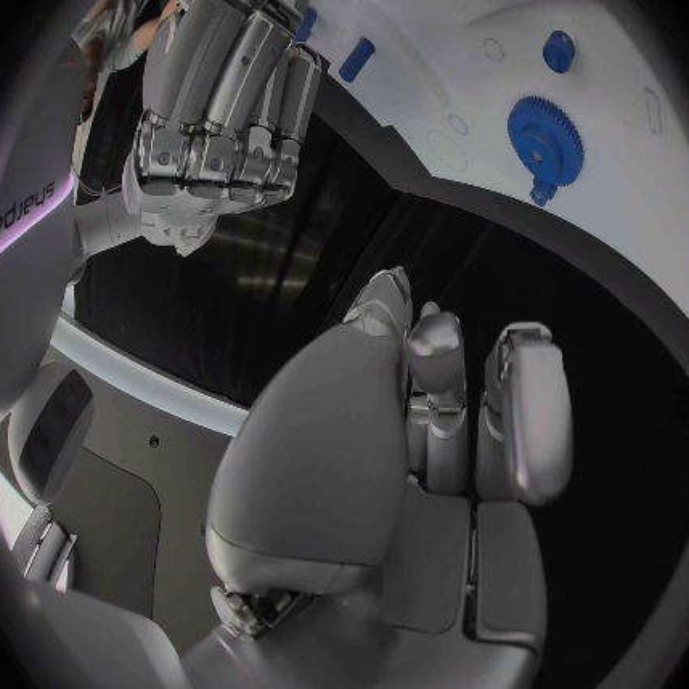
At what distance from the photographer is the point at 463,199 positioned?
29.0 centimetres

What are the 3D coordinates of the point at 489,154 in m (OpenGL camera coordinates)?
(0.146, 0.157, -0.157)

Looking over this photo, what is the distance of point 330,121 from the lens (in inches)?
15.74

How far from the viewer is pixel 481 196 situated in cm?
23.7

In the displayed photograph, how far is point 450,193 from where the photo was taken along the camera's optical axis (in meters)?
0.31

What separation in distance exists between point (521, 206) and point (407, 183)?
0.32 m

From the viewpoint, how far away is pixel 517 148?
0.336 feet

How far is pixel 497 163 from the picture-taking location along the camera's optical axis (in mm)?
155

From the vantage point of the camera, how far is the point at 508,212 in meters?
0.21

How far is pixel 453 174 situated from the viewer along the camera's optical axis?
249 millimetres

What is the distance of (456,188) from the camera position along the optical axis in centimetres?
27.7

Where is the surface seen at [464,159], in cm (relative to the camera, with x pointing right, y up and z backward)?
(14.5, 18.2, -20.0)

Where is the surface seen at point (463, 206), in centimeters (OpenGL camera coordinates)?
(20.4, 19.3, -30.8)
